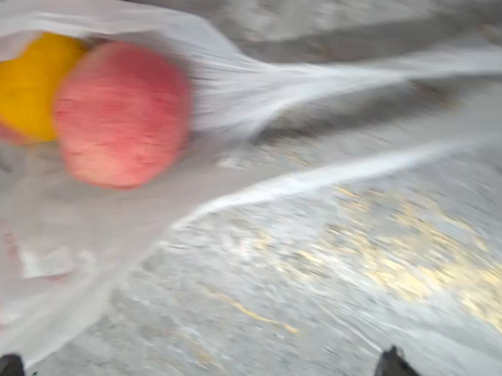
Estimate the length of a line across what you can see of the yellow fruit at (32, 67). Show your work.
Actual span ~ 5.3 cm
Edges: (10, 129), (45, 33)
Apparent span = sqrt((45 - 10)**2 + (129 - 33)**2) = 102 px
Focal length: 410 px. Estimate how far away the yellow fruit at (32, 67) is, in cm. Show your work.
Depth = focal length * actual span / apparent span = 410 * 5.3 / 102 = 21.3 cm
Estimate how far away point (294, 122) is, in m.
0.205
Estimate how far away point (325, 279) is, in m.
0.211
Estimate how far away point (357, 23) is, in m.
0.183
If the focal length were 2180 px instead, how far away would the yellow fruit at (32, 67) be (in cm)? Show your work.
Depth = focal length * actual span / apparent span = 2180 * 5.3 / 102 = 113.3 cm
